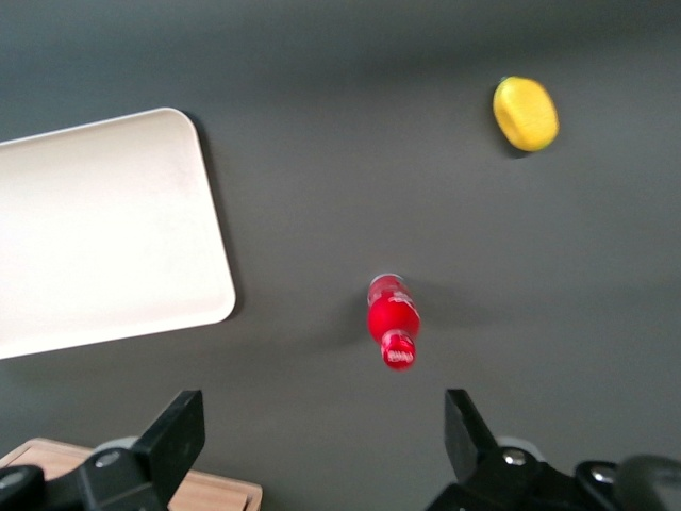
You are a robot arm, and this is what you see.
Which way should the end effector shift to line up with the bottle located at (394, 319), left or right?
right
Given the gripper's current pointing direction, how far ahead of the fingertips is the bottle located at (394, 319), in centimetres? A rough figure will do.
20
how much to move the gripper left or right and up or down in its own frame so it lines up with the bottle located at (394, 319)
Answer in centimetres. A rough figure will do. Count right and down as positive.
5, 3
